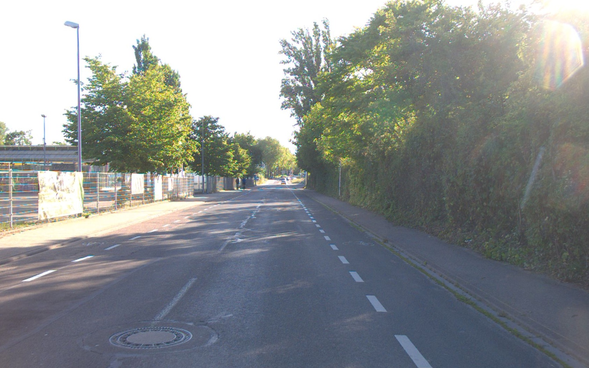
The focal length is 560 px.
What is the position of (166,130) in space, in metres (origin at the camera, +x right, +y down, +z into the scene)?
(-6.79, -2.68, 29.78)

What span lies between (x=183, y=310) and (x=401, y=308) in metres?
2.53

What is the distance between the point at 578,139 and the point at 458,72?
7.11 meters

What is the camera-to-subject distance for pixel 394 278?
28.2ft

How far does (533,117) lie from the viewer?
957 centimetres

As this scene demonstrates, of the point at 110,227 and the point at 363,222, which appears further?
the point at 363,222

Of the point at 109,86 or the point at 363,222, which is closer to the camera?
the point at 363,222

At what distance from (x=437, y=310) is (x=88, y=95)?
81.9 feet

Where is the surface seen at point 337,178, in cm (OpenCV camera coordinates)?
(351, -40, 4650)

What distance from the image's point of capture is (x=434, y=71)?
15.5 meters

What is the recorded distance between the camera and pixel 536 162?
991 cm

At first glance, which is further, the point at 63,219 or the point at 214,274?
the point at 63,219

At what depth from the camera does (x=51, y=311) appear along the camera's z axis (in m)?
6.30

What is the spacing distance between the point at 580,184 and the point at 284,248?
233 inches

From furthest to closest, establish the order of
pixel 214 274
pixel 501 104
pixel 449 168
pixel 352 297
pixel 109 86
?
pixel 109 86 > pixel 449 168 > pixel 501 104 > pixel 214 274 > pixel 352 297

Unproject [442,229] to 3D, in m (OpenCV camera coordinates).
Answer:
(3.86, 1.12, 14.66)

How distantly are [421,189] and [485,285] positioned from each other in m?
10.8

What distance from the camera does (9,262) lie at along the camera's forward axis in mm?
10971

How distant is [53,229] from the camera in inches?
653

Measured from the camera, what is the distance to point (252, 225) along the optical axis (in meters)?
17.8

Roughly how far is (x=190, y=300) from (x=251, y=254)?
4.21 m

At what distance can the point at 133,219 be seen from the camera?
67.3 ft

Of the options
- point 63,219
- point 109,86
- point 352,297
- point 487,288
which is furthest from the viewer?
point 109,86
